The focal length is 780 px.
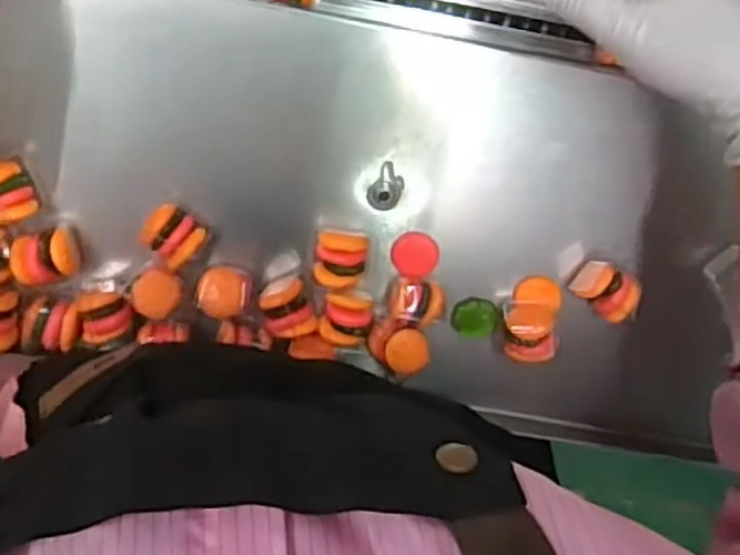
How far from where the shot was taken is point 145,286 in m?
0.459

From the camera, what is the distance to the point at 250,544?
0.268 m

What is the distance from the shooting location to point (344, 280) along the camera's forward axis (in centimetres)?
46.8

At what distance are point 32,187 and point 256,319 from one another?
15.4 cm

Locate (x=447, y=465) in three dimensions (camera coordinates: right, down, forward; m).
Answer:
(0.028, 0.067, 0.304)

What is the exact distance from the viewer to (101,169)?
18.34 inches

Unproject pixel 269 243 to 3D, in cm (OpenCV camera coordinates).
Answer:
(-6.3, -2.4, 49.0)

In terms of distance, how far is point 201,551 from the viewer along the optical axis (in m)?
0.263

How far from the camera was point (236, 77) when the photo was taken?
46.8cm

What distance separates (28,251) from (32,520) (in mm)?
224

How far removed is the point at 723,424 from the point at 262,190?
288 mm

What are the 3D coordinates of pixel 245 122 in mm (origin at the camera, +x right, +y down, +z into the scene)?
(-78, -98, 478)

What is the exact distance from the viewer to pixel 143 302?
0.463m

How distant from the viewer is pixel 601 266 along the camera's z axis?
482 mm

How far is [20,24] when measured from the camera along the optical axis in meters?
0.426
